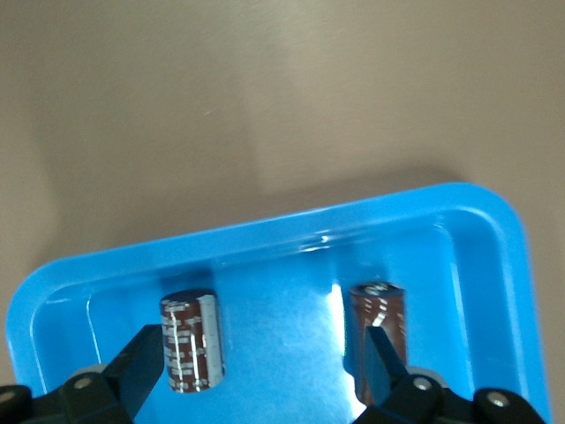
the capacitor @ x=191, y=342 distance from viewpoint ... 7 inches
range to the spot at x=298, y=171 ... 8 inches
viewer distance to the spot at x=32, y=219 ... 8 inches
